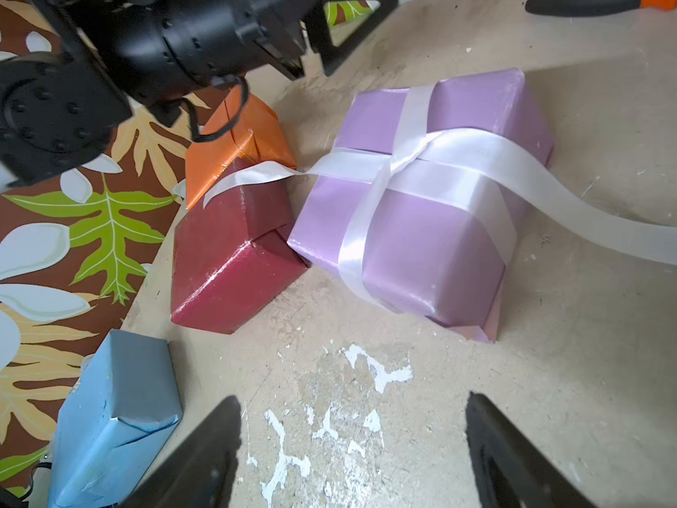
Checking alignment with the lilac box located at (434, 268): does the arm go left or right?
right
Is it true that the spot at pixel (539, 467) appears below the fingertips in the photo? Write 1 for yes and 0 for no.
1
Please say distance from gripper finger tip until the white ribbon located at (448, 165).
4.8 inches
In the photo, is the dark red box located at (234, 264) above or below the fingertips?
above
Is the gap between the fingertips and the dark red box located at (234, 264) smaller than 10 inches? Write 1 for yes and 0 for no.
1
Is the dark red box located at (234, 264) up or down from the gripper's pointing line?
down
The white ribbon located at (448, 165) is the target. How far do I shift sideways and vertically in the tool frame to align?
2.0 inches right and 2.0 inches up
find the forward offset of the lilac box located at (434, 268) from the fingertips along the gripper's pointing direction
2.5 inches
